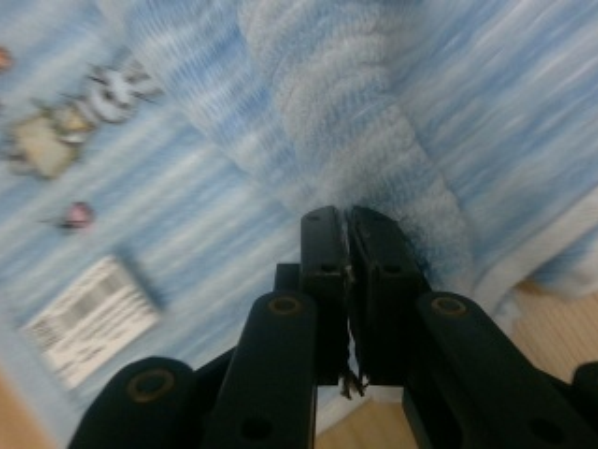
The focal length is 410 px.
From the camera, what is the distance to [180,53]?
133 mm

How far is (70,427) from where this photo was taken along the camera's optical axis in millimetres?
132

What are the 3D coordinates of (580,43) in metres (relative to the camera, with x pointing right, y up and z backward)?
(0.078, 0.050, -0.111)

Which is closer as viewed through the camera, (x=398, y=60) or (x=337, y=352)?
(x=337, y=352)

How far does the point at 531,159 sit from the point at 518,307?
43mm

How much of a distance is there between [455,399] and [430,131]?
0.269 feet

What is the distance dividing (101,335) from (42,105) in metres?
0.08

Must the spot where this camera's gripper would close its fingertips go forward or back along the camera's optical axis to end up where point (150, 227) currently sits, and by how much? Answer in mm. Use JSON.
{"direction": "forward", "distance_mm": 21}

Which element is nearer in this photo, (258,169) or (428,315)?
(428,315)

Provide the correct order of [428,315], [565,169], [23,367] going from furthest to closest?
1. [23,367]
2. [565,169]
3. [428,315]

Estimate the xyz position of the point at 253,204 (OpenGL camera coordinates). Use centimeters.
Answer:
(-1.5, 0.6, -13.4)

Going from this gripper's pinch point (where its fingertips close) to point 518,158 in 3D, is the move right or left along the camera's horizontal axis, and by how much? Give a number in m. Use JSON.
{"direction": "right", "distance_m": 0.052}

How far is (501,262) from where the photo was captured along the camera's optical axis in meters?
0.11

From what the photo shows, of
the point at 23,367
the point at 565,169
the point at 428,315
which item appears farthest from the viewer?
the point at 23,367

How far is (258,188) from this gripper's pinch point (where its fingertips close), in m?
0.03

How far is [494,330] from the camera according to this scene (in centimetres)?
6.5

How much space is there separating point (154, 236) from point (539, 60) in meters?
0.13

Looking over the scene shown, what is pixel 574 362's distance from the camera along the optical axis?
0.13m

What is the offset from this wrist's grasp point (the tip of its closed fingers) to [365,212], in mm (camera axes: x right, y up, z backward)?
(8, 10, 6)

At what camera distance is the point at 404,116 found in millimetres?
112

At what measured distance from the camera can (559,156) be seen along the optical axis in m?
0.11

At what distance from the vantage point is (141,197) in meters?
0.13

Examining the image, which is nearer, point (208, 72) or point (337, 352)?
point (337, 352)

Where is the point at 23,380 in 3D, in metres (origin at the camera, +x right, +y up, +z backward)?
(-0.090, -0.051, -0.133)

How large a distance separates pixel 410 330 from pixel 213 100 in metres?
0.10

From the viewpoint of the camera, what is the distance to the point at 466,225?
114mm

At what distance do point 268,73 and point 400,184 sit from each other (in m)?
0.05
